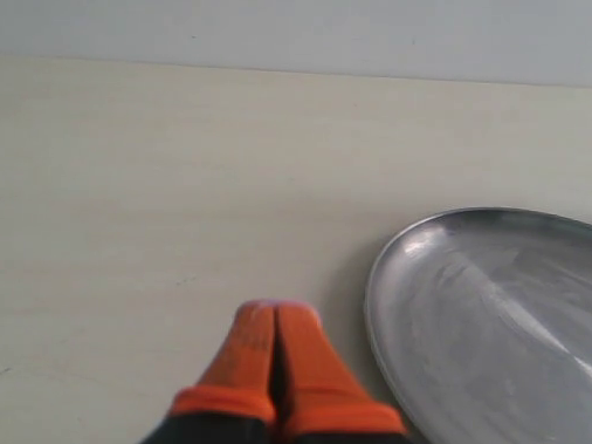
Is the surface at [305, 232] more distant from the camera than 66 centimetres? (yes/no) No.
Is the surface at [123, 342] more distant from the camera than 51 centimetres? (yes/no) No.
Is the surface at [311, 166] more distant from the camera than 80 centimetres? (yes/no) No.
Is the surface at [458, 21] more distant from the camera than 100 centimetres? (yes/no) No.
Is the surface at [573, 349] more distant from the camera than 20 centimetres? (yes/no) Yes.
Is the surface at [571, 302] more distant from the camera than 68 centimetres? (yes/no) No.
